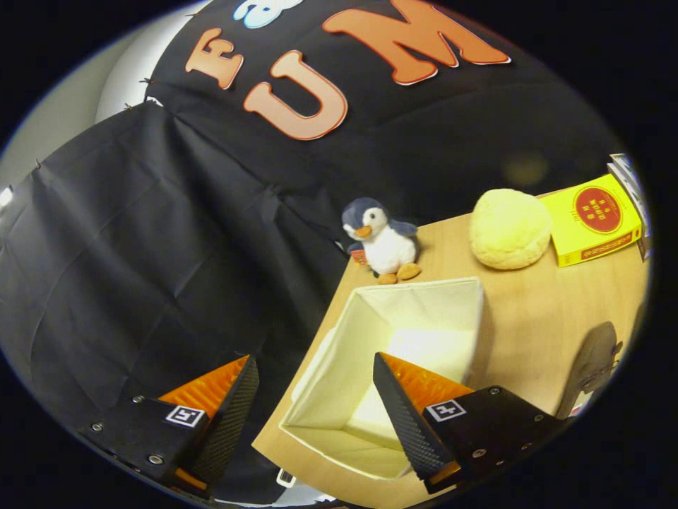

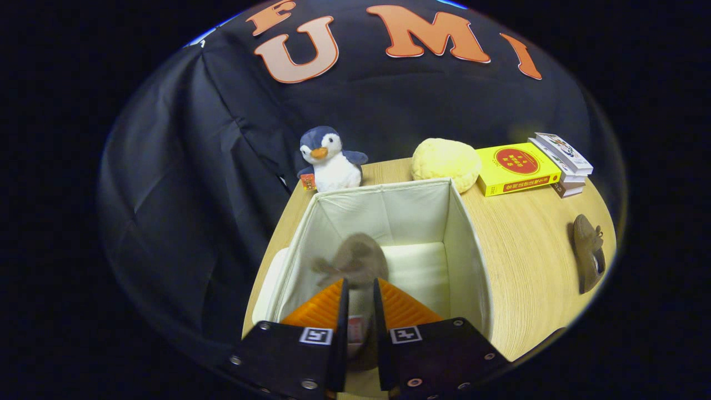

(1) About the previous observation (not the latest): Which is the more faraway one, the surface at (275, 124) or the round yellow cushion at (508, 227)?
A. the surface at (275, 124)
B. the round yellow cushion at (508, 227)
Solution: A
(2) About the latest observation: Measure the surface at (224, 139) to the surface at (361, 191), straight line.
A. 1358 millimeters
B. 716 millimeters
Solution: B
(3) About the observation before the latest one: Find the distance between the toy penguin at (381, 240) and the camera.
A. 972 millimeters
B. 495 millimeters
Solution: B
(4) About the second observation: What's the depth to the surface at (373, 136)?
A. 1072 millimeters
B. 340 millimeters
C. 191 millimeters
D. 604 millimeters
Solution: D
